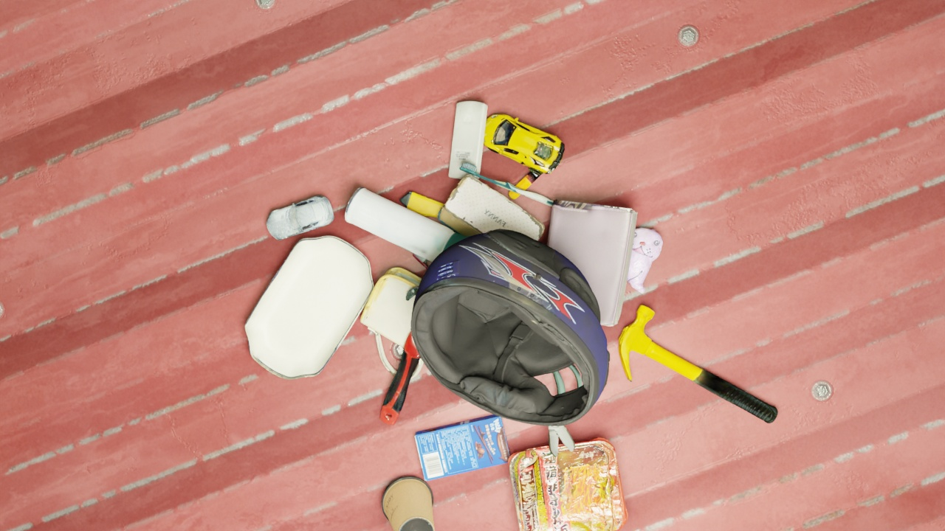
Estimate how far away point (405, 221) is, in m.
1.117
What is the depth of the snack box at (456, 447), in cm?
120.0
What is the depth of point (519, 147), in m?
1.147
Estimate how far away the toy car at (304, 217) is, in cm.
119.0
